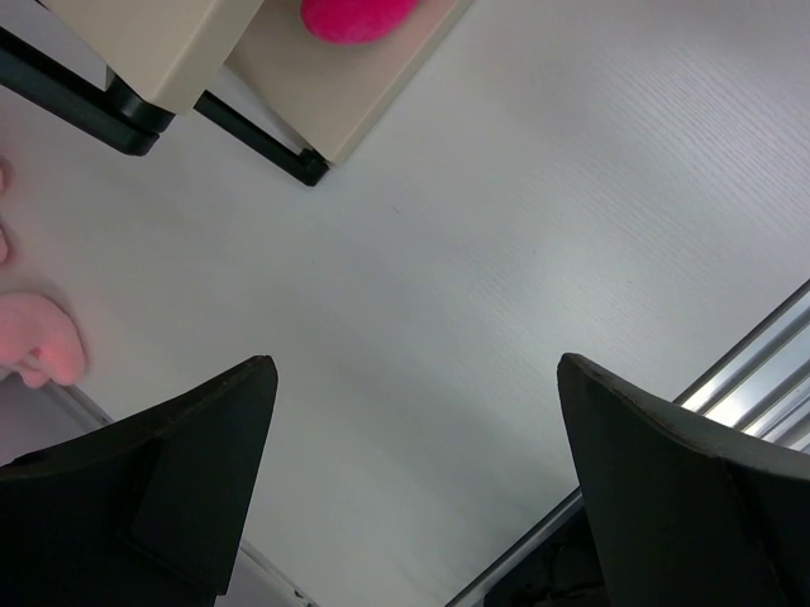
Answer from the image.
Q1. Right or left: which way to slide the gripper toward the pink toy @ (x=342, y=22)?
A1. Left, judging by the image.

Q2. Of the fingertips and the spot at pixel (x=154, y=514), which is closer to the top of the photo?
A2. The fingertips are closer to the top edge than the spot at pixel (x=154, y=514).

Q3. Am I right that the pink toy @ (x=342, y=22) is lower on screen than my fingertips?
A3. No.

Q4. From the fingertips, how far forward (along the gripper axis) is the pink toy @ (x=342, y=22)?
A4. Approximately 24.9 cm.

